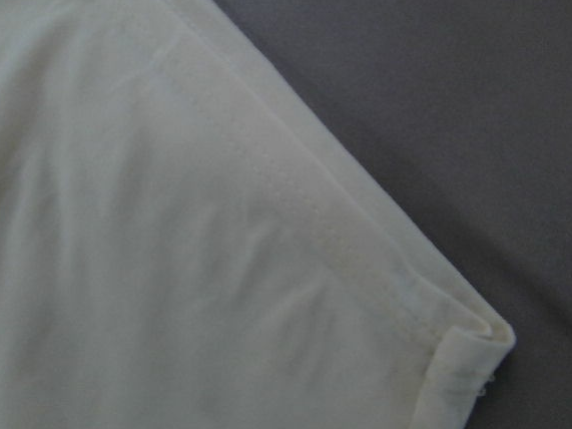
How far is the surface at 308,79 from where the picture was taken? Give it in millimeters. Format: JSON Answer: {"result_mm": 161}
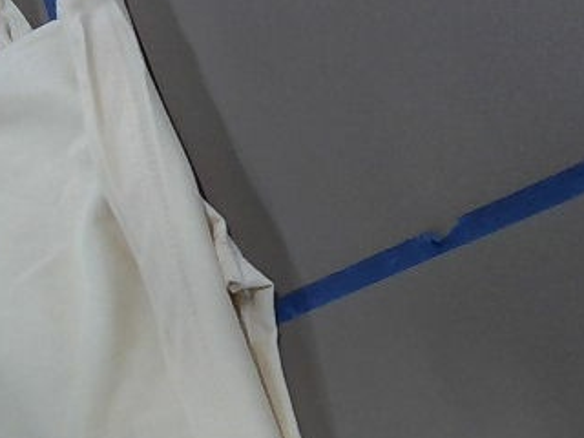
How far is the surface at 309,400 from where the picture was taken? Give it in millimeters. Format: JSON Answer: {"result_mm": 325}
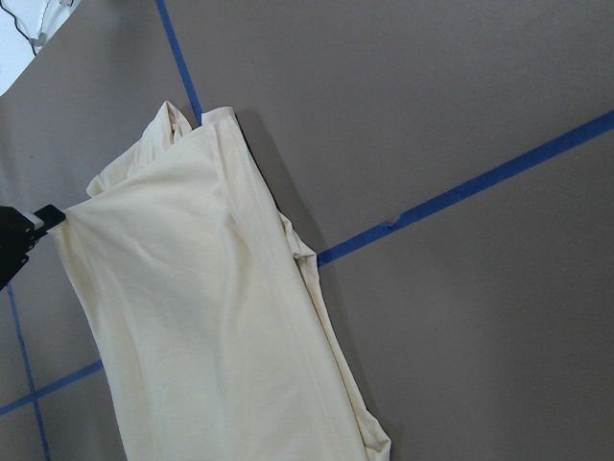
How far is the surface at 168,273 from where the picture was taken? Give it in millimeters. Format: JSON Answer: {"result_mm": 448}
